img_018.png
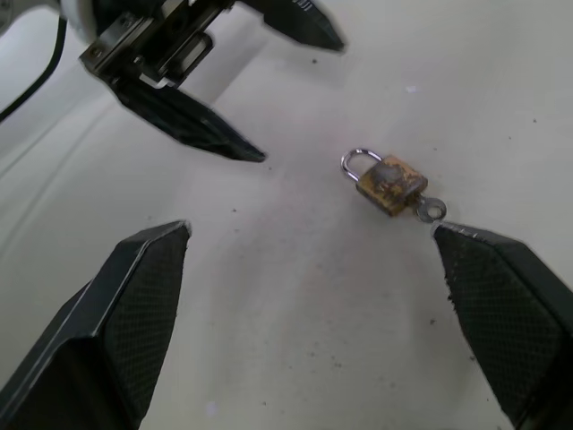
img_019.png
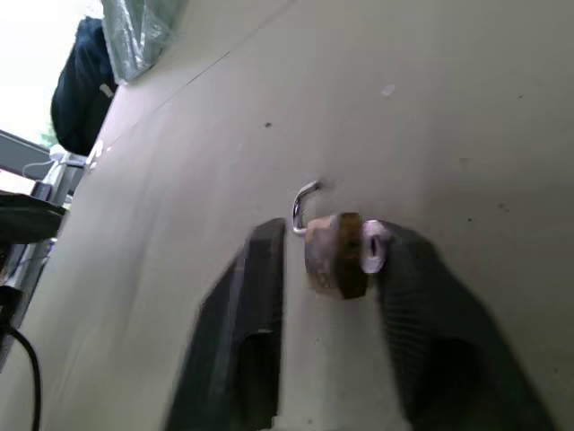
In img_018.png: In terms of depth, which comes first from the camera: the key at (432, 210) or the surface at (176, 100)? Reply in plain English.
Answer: In the depth comparison of the key at (432, 210) and the surface at (176, 100), the closer one is the key at (432, 210).
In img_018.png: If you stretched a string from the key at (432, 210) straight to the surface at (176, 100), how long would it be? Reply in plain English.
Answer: Between the key at (432, 210) and the surface at (176, 100), the distance is 12.0 cm.
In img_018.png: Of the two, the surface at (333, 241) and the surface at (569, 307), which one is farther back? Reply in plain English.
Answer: Of the two, the surface at (333, 241) and the surface at (569, 307), the farther is the surface at (333, 241).
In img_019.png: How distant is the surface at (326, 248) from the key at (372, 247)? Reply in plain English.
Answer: From the key at (372, 247) to the surface at (326, 248) it is 1.4 cm.
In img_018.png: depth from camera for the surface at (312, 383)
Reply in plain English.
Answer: In camera coordinates, the surface at (312, 383) has a depth of 12.1 cm.
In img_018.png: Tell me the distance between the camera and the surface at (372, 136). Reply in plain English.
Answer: The depth of the surface at (372, 136) is 16.7 cm.
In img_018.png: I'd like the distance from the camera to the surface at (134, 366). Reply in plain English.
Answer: Relative to the camera, the surface at (134, 366) sits at a depth of 6.5 cm.
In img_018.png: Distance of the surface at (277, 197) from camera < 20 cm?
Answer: yes
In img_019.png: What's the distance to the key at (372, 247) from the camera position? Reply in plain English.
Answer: The camera depth at the key at (372, 247) is 8.9 cm.
